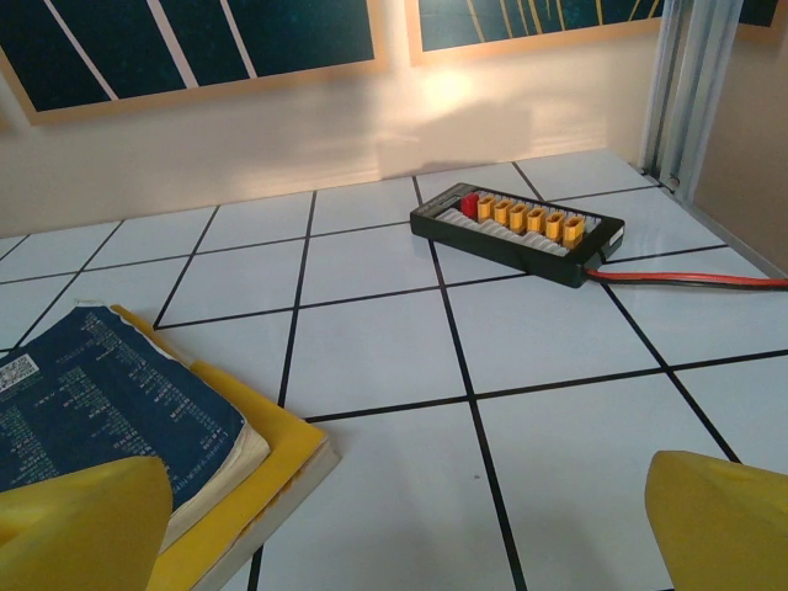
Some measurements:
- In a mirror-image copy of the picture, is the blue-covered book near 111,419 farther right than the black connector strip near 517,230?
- Yes.
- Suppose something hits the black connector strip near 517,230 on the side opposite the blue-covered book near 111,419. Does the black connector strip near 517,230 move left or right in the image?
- Left.
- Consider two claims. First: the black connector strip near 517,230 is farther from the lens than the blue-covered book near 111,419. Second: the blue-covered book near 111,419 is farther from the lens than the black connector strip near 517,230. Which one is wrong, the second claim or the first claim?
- The second claim.
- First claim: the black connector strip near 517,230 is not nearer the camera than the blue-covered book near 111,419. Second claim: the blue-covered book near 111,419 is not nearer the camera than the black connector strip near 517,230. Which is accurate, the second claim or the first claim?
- The first claim.
